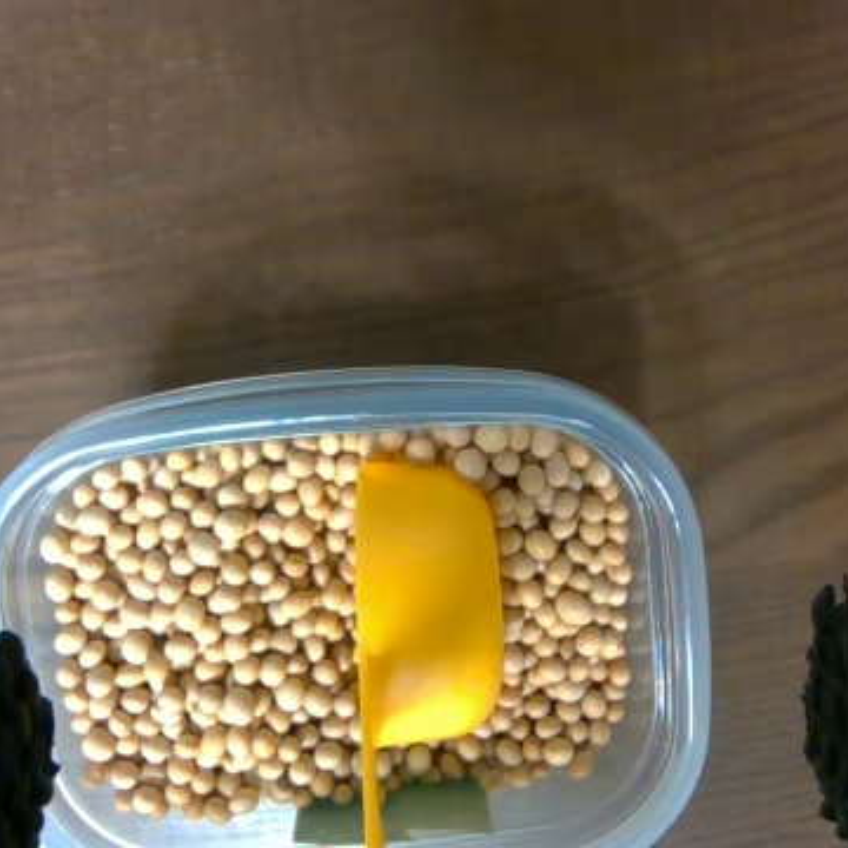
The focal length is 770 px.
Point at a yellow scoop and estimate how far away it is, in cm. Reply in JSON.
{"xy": [427, 552], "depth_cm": 16.6}
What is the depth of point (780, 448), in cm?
23.0
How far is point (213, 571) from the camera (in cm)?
17.9
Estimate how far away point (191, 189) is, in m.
0.223
